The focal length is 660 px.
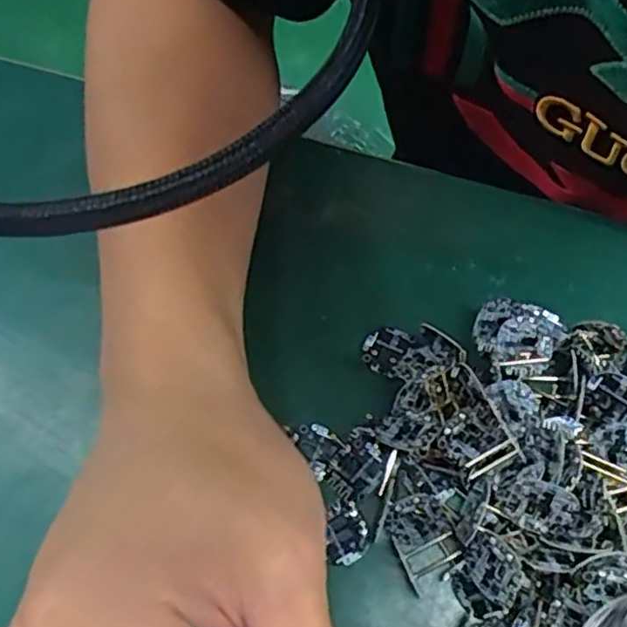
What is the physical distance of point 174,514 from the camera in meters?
0.15

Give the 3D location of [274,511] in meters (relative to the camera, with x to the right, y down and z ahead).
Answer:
(-0.009, 0.047, 0.158)

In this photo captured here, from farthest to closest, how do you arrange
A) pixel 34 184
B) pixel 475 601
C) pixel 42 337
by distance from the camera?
pixel 34 184 > pixel 42 337 > pixel 475 601

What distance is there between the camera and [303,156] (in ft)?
1.03

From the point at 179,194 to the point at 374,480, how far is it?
18.3cm

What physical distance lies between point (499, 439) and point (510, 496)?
0.078ft

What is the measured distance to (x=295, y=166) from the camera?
0.31 m

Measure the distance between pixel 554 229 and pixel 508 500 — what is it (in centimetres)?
14.3

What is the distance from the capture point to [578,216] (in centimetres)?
31.4

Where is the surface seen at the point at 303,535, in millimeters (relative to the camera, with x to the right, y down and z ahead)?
(-2, 53, 158)

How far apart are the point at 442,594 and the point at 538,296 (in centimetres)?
13.5

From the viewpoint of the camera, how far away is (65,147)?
1.342 ft

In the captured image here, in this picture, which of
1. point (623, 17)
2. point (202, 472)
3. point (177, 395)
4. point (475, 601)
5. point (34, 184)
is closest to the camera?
point (202, 472)

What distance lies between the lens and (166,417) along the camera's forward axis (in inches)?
6.93

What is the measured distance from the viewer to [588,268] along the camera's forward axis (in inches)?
11.78

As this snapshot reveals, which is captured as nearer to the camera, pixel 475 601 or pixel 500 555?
pixel 500 555

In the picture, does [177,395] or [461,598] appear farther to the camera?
[461,598]

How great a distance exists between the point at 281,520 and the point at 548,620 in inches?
4.60

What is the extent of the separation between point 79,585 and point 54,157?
1.060ft

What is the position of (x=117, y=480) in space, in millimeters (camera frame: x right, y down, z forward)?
(-43, 37, 154)

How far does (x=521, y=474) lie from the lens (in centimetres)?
22.8

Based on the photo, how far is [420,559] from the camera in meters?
0.25

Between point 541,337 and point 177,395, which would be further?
point 541,337
